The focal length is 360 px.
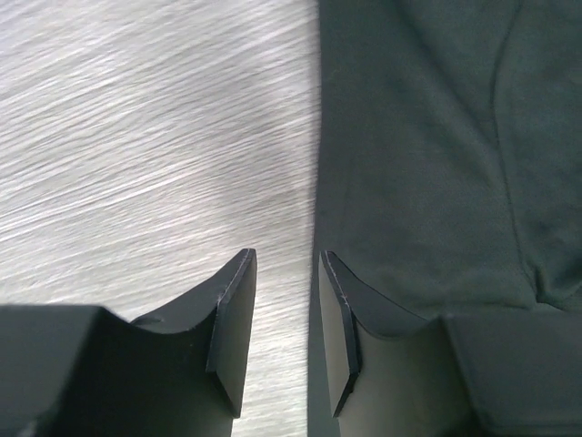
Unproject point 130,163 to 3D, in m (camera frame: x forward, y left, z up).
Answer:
(0.203, 0.093, 0.031)

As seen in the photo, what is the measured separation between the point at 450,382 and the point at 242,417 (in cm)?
22.8

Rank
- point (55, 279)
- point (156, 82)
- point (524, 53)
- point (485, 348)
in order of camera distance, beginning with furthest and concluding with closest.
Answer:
point (55, 279)
point (156, 82)
point (524, 53)
point (485, 348)

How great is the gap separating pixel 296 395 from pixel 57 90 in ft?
0.74

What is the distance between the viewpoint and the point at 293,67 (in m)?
0.18

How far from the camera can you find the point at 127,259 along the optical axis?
21.6 cm

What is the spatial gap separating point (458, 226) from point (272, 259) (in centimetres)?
10.1

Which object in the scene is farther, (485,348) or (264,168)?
(264,168)

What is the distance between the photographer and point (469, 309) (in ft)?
0.61

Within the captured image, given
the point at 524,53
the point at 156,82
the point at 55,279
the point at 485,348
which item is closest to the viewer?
the point at 485,348

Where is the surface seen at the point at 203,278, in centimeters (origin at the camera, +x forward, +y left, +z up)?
(21.1, 5.3, -3.6)

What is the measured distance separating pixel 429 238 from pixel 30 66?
0.792ft

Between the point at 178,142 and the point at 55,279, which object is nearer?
the point at 178,142

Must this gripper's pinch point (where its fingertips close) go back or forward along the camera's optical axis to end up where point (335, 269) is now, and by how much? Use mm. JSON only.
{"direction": "back", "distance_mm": 30}

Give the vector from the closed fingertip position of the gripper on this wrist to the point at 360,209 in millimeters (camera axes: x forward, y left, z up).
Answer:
(39, -39, 22)

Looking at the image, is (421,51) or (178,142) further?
(178,142)

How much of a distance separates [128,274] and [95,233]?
32mm

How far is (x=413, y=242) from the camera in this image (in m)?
0.19

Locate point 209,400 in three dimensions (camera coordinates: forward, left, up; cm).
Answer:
(7.1, 1.7, -3.7)

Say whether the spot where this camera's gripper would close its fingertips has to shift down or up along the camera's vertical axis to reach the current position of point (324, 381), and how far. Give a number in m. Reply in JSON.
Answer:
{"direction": "down", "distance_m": 0.081}

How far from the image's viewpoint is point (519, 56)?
165mm

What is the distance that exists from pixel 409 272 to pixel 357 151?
0.07 metres

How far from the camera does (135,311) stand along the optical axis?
223mm

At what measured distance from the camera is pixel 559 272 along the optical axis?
179 mm

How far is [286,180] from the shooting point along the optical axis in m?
0.19

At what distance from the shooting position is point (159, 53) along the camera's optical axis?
7.40 inches

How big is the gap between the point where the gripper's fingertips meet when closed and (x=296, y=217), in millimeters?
50
